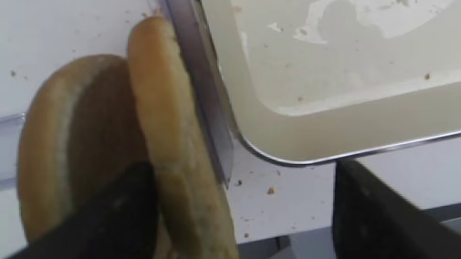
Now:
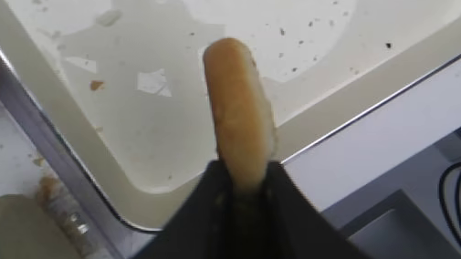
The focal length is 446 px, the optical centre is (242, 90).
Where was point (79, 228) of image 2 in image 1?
hidden
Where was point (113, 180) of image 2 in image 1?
[235, 79]
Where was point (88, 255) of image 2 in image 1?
hidden
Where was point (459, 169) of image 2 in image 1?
out of view
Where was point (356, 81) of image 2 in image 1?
out of view
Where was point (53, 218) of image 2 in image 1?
hidden
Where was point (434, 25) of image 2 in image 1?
out of view
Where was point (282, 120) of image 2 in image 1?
out of view
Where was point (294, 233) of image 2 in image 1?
on the gripper
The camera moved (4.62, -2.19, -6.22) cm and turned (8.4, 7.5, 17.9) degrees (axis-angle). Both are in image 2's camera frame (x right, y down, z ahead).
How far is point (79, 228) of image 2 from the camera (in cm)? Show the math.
In image 1: hidden, so can't triangulate
Depth: about 24.6 cm
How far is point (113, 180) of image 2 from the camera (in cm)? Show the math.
In image 1: (235, 79)
Lens distortion: small
Without the rotation = (235, 79) rotated by (-8.4, -7.5, -17.9) degrees = (184, 156)
Parallax in x = 184 - 113 = 71 px
Pixels from centre = 184 - 242 = -58 px
Depth = (focal length * move right - pixels from centre * move ahead) / parallax = (446 * 4.62 - (-58) * (-6.22)) / 71 = (2060.52 - 360.76) / 71 = 1699.76 / 71 = 23.9 cm
